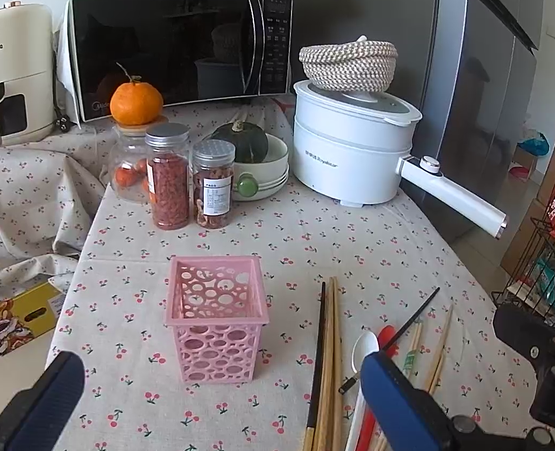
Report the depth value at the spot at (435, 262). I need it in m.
Approx. 0.493m
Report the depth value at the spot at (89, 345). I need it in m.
Approx. 0.292m
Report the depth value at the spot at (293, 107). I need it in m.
Approx. 0.880m
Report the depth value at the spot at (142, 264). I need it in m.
Approx. 0.404m
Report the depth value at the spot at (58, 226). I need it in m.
Approx. 0.559m
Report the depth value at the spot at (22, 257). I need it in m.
Approx. 0.522m
